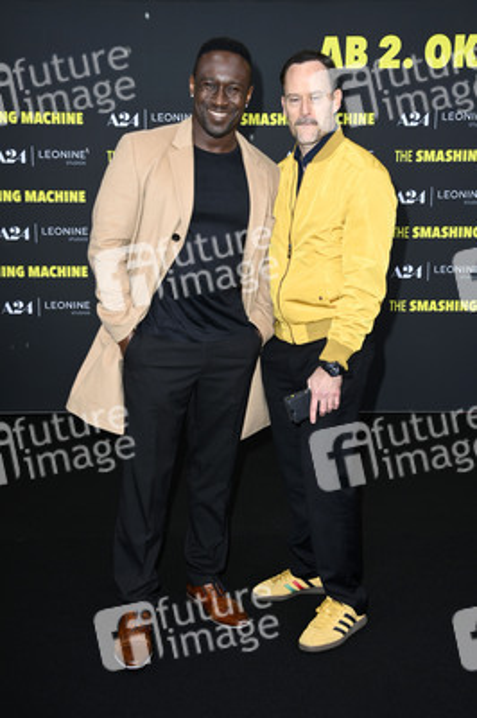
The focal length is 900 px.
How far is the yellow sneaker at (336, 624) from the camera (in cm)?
287.0
